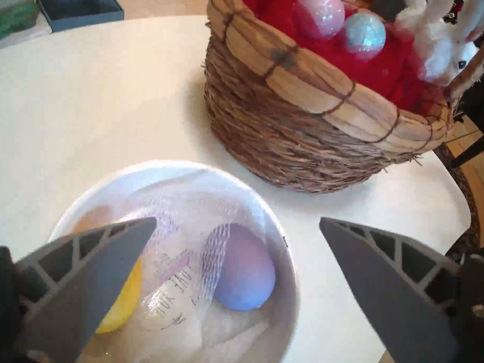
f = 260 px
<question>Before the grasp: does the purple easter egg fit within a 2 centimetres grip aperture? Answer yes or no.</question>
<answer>no</answer>
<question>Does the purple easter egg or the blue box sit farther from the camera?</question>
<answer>the blue box</answer>
